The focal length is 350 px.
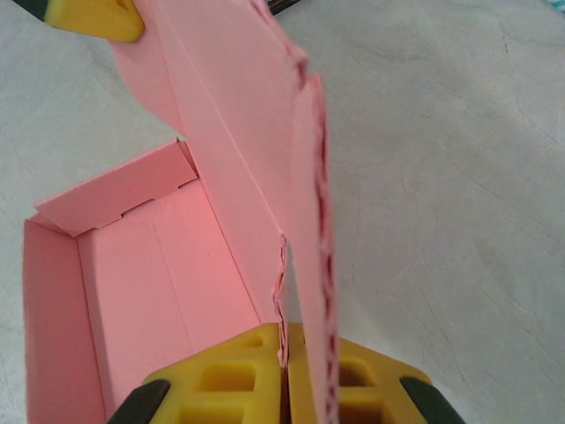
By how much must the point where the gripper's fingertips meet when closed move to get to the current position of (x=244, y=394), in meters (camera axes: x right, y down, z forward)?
(-0.007, -0.004, -0.033)

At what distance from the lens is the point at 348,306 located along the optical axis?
0.214 m

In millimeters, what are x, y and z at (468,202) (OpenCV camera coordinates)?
(127, -7, 230)

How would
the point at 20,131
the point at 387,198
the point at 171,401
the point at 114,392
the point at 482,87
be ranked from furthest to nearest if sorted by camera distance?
1. the point at 20,131
2. the point at 482,87
3. the point at 387,198
4. the point at 114,392
5. the point at 171,401

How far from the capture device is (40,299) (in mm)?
197

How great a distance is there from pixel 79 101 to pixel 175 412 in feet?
1.044

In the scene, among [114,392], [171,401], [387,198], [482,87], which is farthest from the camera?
[482,87]

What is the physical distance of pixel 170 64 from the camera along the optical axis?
16.3 centimetres

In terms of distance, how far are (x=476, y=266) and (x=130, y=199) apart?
232 mm

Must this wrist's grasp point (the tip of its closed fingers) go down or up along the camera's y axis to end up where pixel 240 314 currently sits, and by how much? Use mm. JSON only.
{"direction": "down", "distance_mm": 28}

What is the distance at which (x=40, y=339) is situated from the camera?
0.609 feet

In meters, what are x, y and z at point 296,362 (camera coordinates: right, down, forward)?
(0.004, 0.030, 0.070)

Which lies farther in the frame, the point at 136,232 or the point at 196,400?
the point at 136,232

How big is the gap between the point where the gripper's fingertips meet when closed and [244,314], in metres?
0.129

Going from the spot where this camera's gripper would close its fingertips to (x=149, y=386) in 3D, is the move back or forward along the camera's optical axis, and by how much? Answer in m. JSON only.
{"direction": "back", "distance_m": 0.031}

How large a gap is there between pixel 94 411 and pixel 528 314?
0.838ft

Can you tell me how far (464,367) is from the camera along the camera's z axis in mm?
195

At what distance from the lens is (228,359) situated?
0.072 meters

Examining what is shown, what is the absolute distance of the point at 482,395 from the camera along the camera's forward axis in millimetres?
189

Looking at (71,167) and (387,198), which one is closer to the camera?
(387,198)

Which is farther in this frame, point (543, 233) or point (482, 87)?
point (482, 87)

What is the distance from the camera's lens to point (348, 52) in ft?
0.949

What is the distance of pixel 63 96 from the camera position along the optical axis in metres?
0.303

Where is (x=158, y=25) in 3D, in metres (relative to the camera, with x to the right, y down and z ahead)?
(-0.054, -0.084, 0.154)

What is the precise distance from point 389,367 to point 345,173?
0.628ft

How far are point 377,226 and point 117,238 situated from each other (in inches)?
7.05

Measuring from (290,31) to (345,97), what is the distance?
0.088 metres
